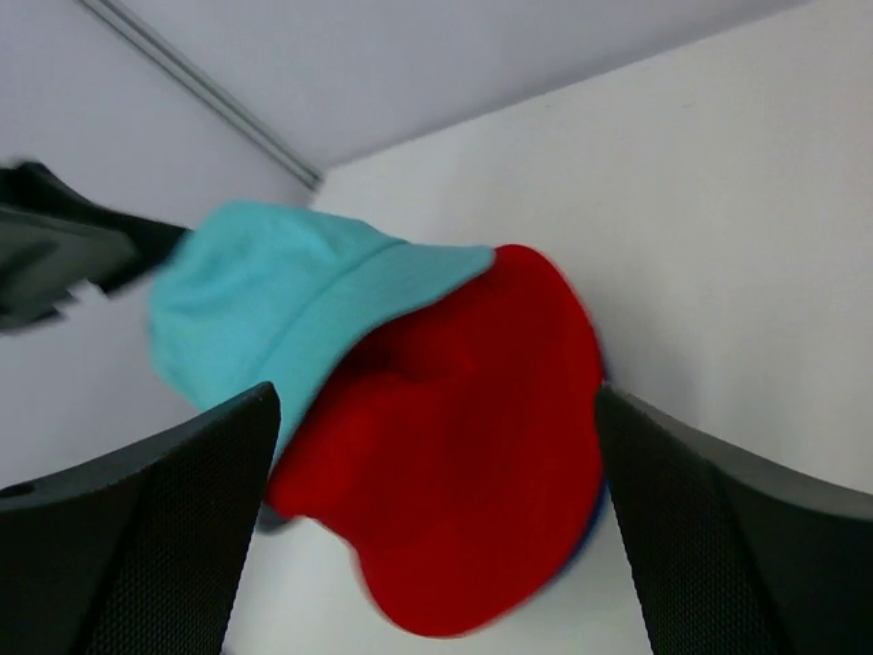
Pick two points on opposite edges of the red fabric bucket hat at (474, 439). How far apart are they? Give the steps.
Real size ≈ 19.1 cm
Endpoints: (359, 562), (587, 320)
Apparent size = √((587 - 359)² + (562 - 320)²) = 332 px
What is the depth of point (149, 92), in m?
0.779
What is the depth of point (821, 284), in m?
0.352
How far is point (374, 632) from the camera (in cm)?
45.5
